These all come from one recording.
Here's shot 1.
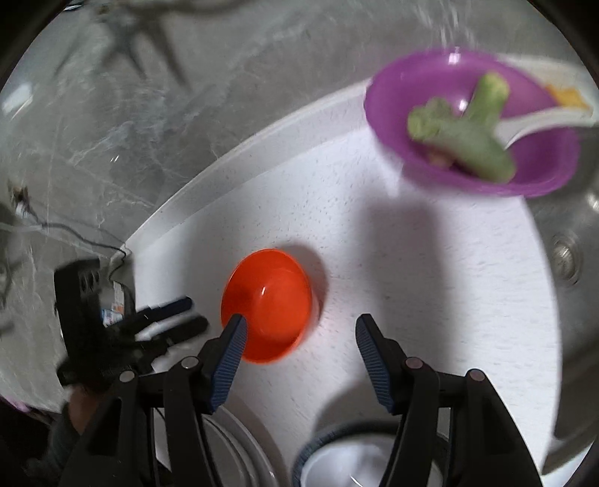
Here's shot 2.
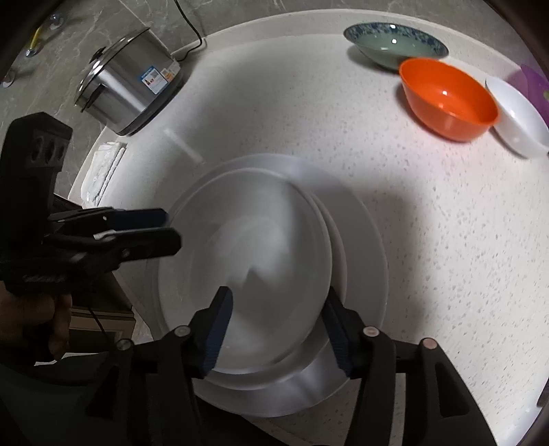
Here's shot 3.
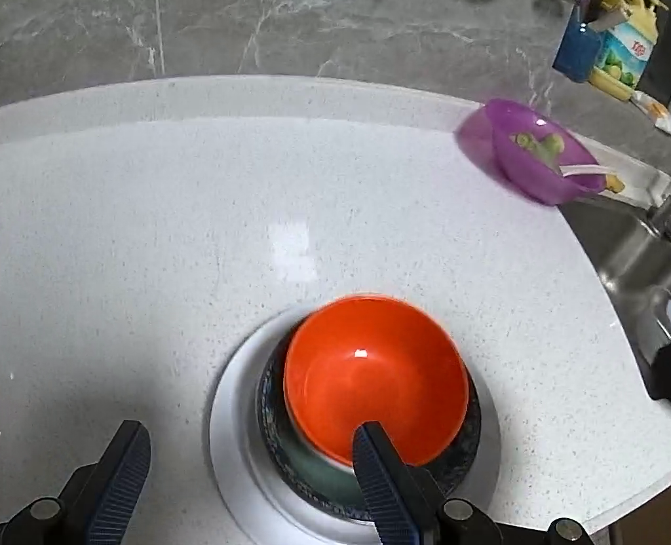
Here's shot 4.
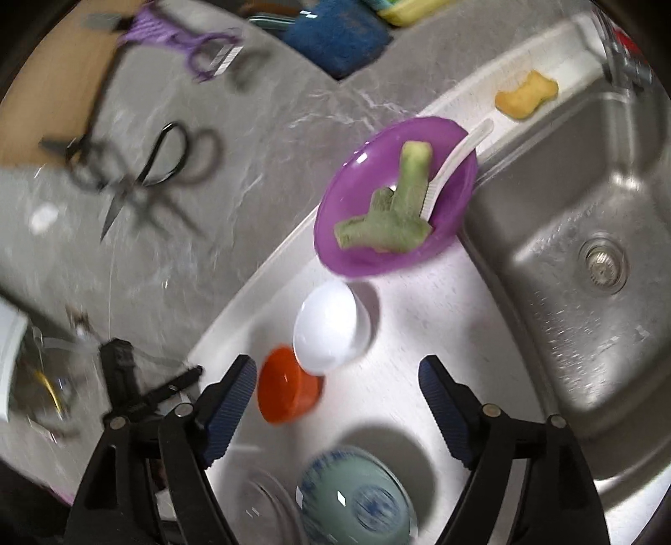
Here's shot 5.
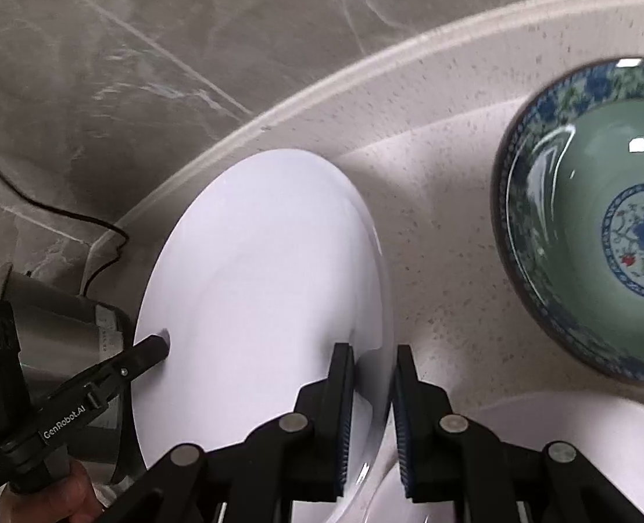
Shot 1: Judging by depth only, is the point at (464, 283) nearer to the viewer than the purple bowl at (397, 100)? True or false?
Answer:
true
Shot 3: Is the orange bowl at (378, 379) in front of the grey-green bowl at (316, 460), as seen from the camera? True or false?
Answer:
false
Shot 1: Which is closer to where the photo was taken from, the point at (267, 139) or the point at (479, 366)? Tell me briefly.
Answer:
Closer: the point at (479, 366)
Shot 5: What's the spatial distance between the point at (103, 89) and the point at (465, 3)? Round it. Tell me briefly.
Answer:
I get 0.26 m.
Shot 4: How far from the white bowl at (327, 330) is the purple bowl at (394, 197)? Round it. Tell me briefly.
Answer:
approx 0.20 m
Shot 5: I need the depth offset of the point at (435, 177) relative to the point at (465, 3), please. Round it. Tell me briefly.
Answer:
Just about 0.07 m.
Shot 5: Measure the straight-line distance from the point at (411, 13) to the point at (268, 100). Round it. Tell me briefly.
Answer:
approx 0.12 m
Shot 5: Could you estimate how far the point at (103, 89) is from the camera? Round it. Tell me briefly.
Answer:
0.22 m, roughly.
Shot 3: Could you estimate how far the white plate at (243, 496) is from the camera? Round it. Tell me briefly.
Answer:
Somewhere near 0.23 m.
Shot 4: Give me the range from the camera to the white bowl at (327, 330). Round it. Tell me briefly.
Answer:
Maybe 0.35 m.
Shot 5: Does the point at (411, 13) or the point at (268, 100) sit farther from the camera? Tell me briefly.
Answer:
The point at (268, 100), by depth.
